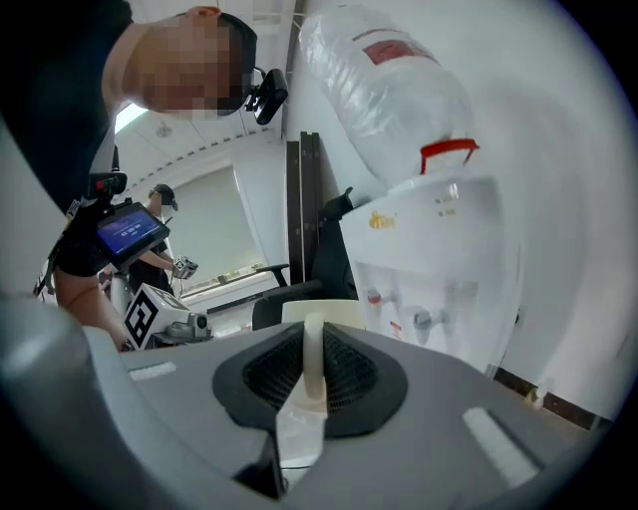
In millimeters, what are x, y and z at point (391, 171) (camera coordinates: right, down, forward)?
(128, -135, 228)

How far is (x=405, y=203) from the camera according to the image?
152mm

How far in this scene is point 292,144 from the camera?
1.239 metres

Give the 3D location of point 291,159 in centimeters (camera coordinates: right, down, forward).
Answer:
(-23.1, -81.9, 124.2)

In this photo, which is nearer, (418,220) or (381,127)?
(418,220)

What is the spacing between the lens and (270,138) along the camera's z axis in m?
2.254

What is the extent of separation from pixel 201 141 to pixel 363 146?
2954 mm

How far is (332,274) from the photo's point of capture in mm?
874

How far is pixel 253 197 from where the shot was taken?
2.306 meters

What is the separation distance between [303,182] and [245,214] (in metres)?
1.647

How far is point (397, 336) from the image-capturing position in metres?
0.289

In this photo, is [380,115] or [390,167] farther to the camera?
[390,167]

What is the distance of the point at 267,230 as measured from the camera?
2384mm

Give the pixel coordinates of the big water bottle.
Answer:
[389, 91]

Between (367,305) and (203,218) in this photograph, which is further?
(203,218)

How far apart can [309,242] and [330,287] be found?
0.488 metres

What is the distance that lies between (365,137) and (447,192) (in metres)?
0.194

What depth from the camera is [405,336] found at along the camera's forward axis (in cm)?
26.3
